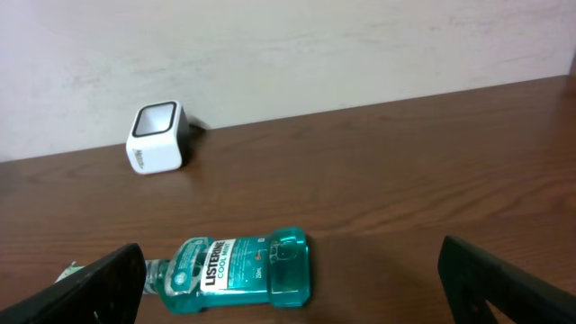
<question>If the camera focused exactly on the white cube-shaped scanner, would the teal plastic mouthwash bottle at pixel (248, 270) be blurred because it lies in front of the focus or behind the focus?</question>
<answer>In front of the focus.</answer>
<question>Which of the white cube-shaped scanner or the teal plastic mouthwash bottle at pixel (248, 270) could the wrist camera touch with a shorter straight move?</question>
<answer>The teal plastic mouthwash bottle.</answer>
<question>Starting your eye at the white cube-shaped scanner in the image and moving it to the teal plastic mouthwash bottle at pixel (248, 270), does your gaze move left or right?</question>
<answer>Right.</answer>
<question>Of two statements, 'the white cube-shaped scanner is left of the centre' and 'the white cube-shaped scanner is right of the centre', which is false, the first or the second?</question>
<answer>The second.</answer>
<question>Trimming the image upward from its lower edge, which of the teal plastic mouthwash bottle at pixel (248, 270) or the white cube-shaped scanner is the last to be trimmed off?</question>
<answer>The white cube-shaped scanner.</answer>
